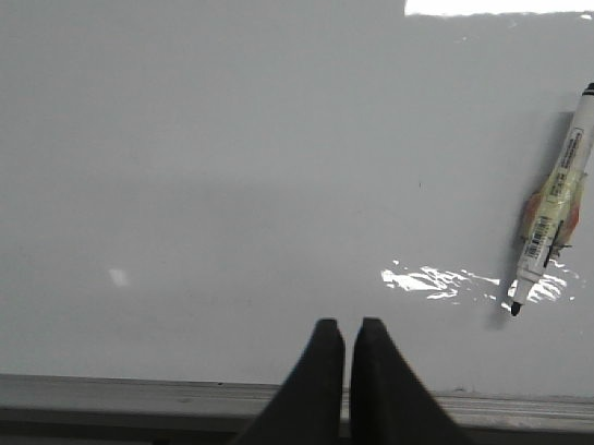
Left or right: where is the marker @ <550, 216> relative to the jaws? Right
What is the forward (approach-axis) distance from the jaw tips to the marker @ <550, 216> (m)? 0.176 meters
